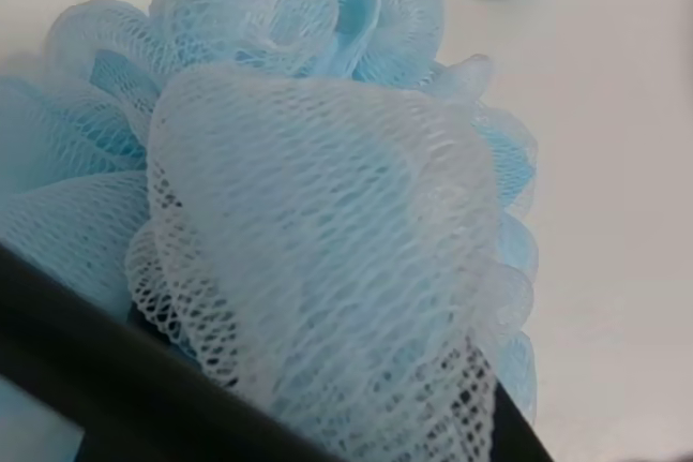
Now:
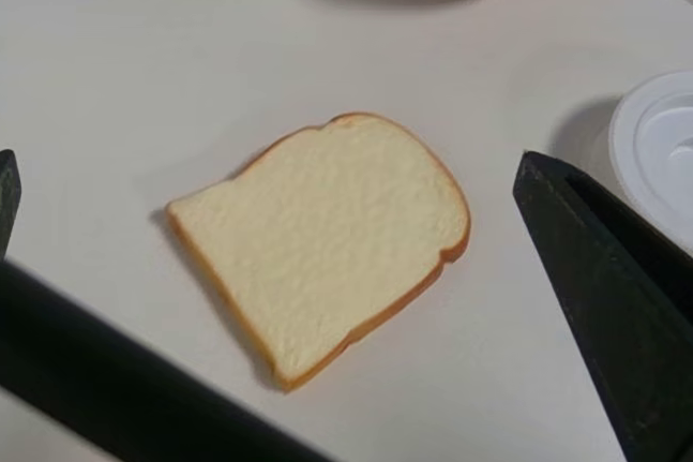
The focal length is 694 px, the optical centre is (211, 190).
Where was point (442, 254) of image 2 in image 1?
out of view
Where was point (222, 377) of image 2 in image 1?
out of view
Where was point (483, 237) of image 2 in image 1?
out of view
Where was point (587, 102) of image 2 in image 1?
out of view
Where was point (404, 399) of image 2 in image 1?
out of view
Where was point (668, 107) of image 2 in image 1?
out of view
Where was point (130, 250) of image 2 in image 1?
out of view
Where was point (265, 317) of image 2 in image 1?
out of view
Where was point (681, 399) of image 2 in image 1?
on the gripper
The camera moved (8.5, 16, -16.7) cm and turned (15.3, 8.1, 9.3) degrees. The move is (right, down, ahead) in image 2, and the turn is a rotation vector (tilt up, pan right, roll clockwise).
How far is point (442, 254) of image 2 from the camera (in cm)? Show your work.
Same point in image 1: out of view, so can't triangulate
Depth by eye ≈ 33.7 cm
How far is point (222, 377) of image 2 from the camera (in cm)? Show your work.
Same point in image 1: out of view, so can't triangulate
Depth by eye ≈ 33.7 cm
